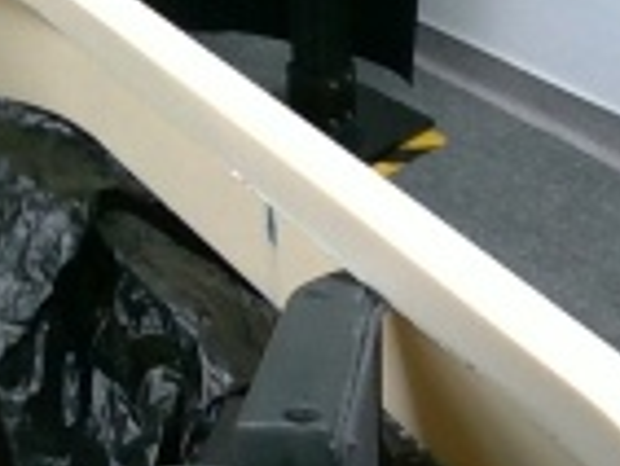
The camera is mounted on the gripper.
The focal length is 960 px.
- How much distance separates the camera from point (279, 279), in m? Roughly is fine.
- 0.10 meters
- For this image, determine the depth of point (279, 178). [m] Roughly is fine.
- 0.09 meters
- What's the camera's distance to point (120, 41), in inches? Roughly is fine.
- 4 inches
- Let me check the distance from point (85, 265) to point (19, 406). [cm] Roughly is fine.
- 2 centimeters
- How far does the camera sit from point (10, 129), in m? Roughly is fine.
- 0.15 meters
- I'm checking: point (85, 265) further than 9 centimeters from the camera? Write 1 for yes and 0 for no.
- 1
